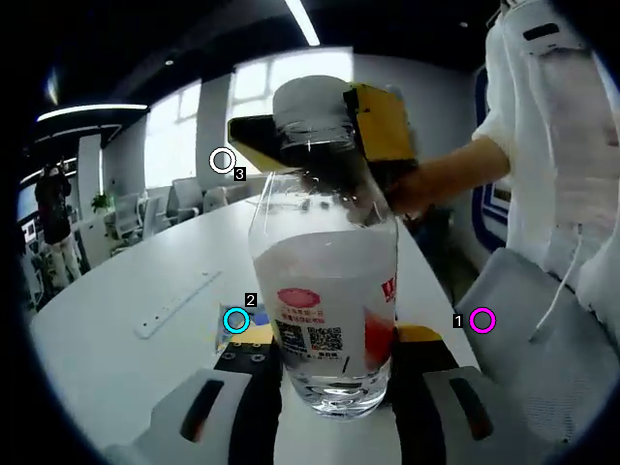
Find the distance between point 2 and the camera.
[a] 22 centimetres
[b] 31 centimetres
b
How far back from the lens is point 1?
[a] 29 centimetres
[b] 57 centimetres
a
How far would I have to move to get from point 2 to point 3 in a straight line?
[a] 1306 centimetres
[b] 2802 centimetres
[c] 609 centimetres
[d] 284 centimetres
d
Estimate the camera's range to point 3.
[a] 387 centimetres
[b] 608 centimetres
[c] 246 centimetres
c
